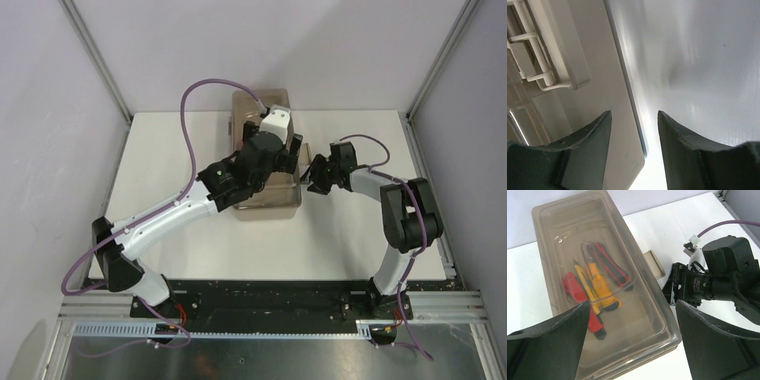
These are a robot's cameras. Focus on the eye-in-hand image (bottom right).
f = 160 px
Measured sideways from the fingers, the position of the latch at (653, 264) is 7 cm to the right.
Along the gripper's pointing direction, the latch at (653, 264) lies ahead of the fingertips by 29 cm.
